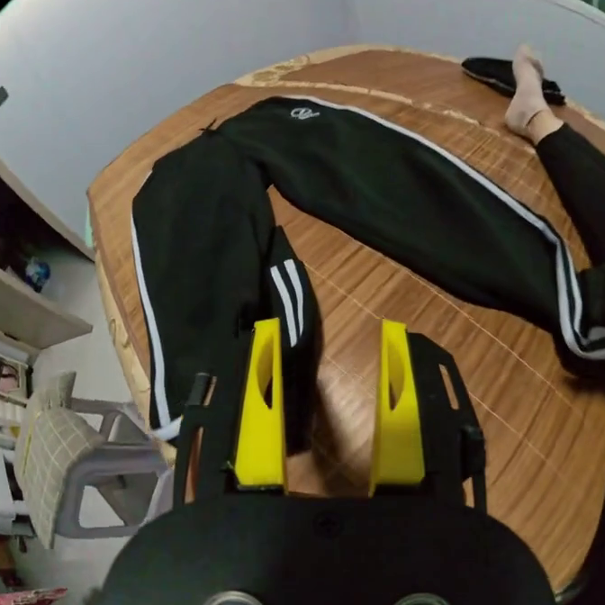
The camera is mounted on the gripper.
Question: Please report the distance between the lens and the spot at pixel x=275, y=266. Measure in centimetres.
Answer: approx. 36.8 centimetres

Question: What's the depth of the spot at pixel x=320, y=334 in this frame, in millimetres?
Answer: approx. 323 millimetres

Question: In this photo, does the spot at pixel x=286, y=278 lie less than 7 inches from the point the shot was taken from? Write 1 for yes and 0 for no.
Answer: 0

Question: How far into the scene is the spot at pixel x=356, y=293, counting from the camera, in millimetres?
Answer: approx. 338 millimetres

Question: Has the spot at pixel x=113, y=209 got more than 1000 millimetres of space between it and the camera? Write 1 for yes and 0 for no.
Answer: 0

